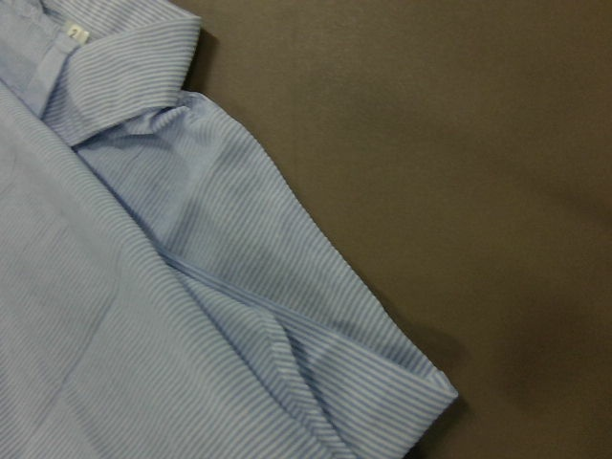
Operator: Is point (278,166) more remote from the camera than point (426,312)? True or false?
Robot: True.
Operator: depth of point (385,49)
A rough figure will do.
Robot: Approx. 8in.
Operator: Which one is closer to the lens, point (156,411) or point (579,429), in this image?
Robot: Point (579,429).
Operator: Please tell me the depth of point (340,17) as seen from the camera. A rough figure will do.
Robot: Approx. 8in.
